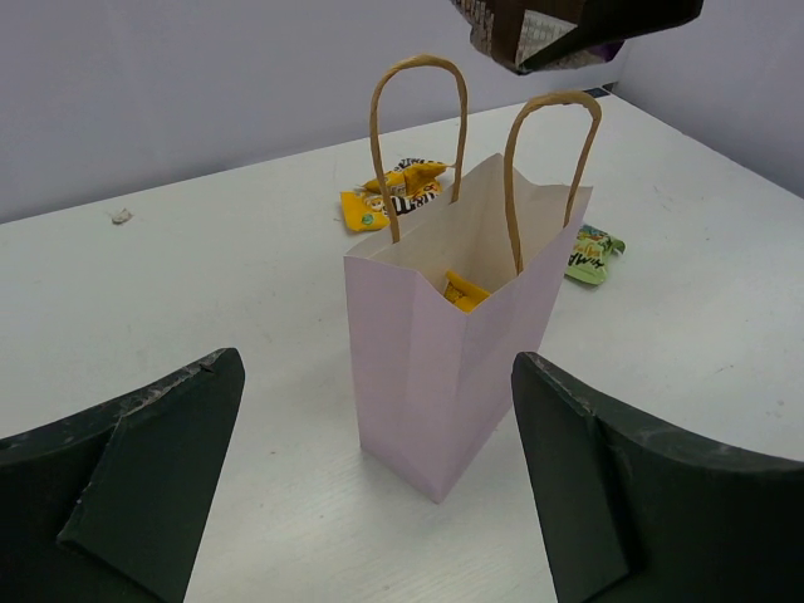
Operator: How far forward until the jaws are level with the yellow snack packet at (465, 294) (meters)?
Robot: 0.166 m
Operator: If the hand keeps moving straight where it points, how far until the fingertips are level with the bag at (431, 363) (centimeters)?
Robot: 6.8 cm
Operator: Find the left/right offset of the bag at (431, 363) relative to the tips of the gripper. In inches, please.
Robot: right 1.0 in
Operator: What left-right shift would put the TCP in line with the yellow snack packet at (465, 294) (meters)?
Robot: right 0.060 m
